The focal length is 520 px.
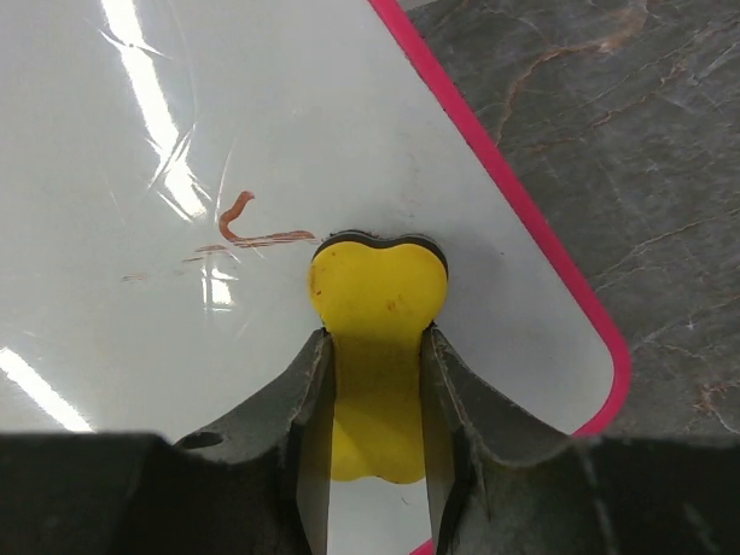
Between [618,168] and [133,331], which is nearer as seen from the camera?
[133,331]

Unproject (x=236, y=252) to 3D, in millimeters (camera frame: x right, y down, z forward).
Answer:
(-38, -7, 149)

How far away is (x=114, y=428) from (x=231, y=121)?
0.334ft

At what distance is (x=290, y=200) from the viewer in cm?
14.5

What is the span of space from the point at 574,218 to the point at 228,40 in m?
0.16

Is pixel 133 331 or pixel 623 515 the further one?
pixel 133 331

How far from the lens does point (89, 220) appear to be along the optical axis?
5.63 inches

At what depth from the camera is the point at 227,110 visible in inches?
5.34

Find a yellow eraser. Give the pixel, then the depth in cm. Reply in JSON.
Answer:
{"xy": [378, 340], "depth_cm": 14.0}

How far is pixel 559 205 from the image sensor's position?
0.743ft

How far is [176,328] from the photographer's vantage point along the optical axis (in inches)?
6.05

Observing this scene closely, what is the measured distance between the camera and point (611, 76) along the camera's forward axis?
236mm

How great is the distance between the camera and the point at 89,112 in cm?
13.2

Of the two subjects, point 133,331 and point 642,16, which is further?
point 642,16

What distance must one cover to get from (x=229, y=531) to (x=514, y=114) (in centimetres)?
23.8

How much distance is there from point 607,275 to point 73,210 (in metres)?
0.19

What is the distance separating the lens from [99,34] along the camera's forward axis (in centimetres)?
12.5

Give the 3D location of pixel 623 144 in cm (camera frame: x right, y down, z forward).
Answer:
(11.1, -5.8, 22.4)
